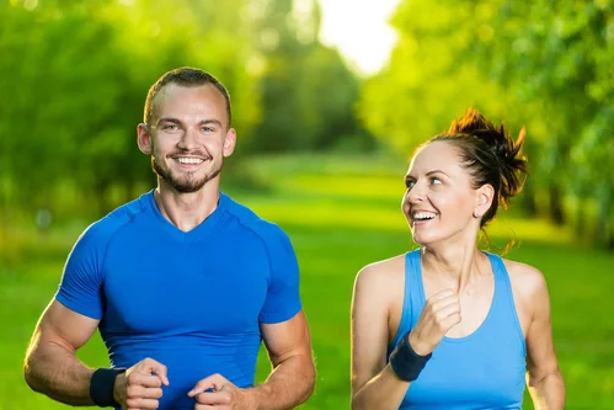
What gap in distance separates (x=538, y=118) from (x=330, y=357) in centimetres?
1275

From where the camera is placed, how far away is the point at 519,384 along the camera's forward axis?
14.1ft

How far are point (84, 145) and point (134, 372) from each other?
94.2ft

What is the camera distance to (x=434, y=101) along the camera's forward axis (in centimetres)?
3919

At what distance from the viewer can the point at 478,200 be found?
438 cm

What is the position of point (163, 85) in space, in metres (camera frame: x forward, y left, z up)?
(4.28, 0.51, 0.43)

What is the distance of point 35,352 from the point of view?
14.1ft

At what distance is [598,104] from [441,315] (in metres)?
13.4

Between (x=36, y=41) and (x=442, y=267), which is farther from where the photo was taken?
(x=36, y=41)

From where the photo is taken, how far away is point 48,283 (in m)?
25.5

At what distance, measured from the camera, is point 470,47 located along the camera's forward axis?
26.2 metres

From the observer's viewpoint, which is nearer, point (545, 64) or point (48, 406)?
point (48, 406)

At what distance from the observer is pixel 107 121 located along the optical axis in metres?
38.3

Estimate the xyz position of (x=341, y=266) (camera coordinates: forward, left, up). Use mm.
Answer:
(30536, -881, -1573)

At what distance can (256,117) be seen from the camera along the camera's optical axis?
7006cm

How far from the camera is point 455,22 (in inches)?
1146

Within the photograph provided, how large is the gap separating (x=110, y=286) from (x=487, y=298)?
4.48 ft

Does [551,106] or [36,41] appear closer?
[551,106]

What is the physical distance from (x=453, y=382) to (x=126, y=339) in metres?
1.16

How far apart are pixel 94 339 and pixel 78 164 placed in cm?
1602

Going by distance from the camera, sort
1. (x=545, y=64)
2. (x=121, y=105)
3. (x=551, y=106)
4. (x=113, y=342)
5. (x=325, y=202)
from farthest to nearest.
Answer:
1. (x=325, y=202)
2. (x=121, y=105)
3. (x=551, y=106)
4. (x=545, y=64)
5. (x=113, y=342)

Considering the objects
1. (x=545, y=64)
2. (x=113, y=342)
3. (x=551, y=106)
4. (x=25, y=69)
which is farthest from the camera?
(x=25, y=69)

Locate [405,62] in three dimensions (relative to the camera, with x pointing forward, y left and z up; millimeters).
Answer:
(43032, -3544, 5138)
